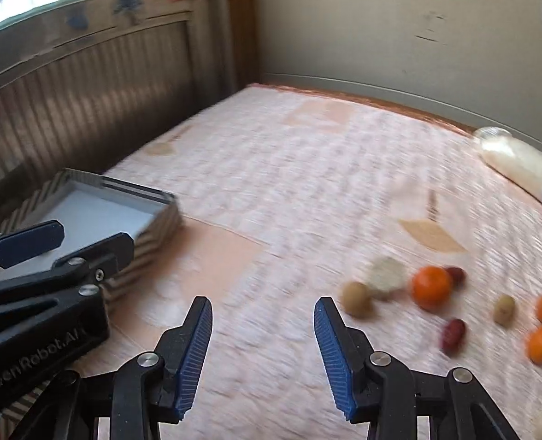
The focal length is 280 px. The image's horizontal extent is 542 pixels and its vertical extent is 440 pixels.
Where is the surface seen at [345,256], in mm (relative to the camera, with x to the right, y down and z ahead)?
(65, 31, 239)

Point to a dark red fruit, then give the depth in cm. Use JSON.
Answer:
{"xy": [456, 274], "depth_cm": 20.1}

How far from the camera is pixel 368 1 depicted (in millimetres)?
520

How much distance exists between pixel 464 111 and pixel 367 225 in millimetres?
584

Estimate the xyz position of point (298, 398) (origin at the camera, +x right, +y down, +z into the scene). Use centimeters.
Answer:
(1.9, 11.2, 15.3)

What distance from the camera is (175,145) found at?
41.3 cm

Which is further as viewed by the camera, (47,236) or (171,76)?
(171,76)

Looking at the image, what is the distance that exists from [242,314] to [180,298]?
5.2 centimetres

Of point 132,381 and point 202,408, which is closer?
point 132,381

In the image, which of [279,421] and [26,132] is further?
[26,132]

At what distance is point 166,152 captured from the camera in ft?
1.305

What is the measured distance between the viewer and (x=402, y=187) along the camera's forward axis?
1.026ft

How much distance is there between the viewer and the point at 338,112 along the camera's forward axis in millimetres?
477

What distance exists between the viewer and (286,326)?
193 mm

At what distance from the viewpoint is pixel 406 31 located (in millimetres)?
526

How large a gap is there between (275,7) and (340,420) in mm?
869

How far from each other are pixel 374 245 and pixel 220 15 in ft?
2.281

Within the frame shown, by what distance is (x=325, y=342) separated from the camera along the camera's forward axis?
3.77 inches
